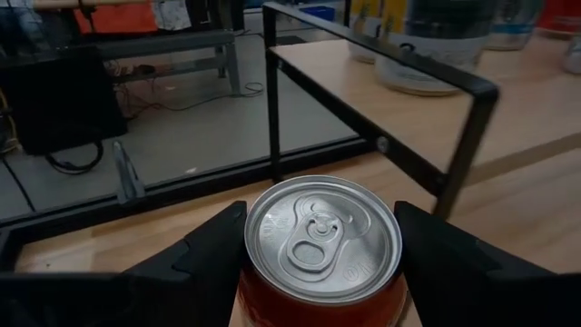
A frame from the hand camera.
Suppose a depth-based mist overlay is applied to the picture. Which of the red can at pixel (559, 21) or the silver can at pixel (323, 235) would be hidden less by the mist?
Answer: the silver can
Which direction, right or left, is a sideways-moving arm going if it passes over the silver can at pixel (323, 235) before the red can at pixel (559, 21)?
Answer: right
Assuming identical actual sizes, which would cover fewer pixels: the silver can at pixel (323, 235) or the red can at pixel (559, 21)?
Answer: the red can
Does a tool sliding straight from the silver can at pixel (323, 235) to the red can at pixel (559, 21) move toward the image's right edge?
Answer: yes
